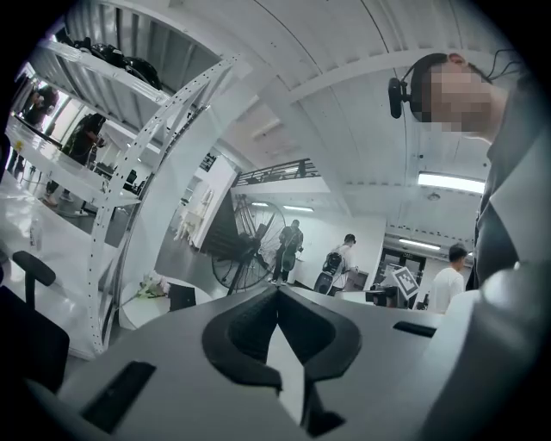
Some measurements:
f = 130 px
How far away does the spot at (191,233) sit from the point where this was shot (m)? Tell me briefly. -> That's 2.99 m.
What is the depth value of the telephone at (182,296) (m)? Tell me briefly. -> Approximately 0.46 m.
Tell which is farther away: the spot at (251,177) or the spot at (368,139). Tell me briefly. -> The farther one is the spot at (251,177).
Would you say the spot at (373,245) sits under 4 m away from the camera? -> yes
